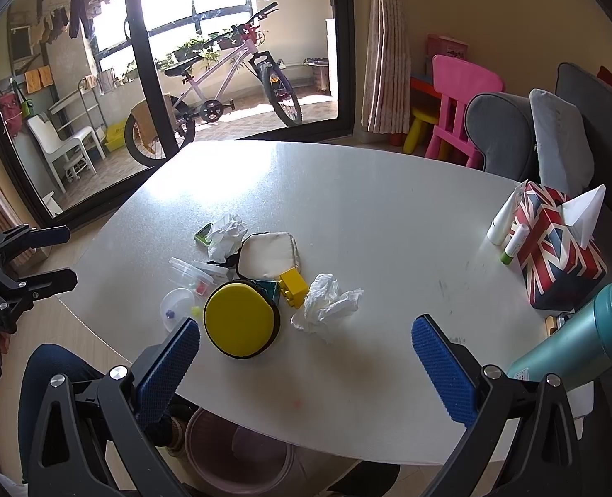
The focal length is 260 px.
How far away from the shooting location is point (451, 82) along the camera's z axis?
78.0 cm

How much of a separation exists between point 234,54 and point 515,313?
70.06 inches

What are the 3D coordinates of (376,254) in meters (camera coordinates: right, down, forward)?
(0.092, 0.008, 0.325)

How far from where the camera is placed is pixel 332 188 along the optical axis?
426 mm

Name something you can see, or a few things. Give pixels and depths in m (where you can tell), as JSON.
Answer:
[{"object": "union-flag tissue box", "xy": [557, 244]}, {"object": "pale pouch", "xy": [268, 255], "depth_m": 0.315}, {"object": "round yellow case", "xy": [241, 319], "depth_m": 0.232}, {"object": "pink bin", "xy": [238, 455]}, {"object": "teal flask", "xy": [578, 343]}, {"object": "yellow toy block", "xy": [293, 287], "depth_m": 0.263}]

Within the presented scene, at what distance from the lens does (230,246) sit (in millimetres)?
305

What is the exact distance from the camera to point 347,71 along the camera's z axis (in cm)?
123.4

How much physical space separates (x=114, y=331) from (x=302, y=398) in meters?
0.266

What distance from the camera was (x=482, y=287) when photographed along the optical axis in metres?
0.273

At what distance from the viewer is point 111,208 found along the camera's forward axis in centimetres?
122.9

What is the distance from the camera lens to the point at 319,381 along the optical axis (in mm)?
224

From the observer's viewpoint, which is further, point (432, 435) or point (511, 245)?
point (511, 245)

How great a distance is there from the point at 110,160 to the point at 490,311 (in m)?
2.883

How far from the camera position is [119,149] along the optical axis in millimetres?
2038

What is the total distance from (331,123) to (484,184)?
1.250 metres

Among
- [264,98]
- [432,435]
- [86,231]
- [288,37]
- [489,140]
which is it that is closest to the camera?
[432,435]

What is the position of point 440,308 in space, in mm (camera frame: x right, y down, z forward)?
(158, 70, 264)

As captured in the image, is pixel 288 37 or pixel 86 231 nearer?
pixel 86 231
